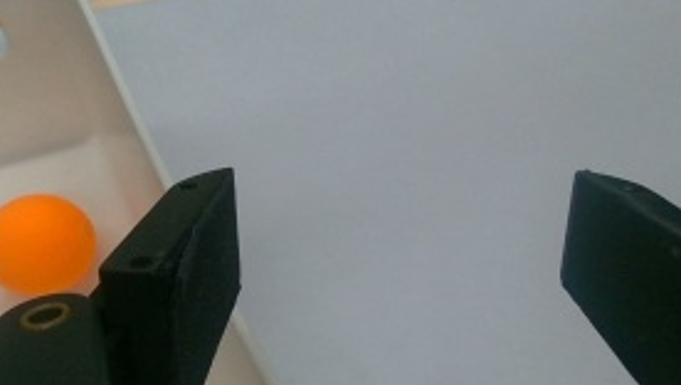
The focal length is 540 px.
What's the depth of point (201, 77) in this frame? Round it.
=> Roughly 12 inches
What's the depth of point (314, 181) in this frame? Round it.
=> Roughly 11 inches
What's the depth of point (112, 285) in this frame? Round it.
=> Roughly 3 inches
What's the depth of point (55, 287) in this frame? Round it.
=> Roughly 8 inches
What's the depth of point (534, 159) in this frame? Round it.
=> Roughly 13 inches
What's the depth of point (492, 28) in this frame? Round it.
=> Roughly 15 inches
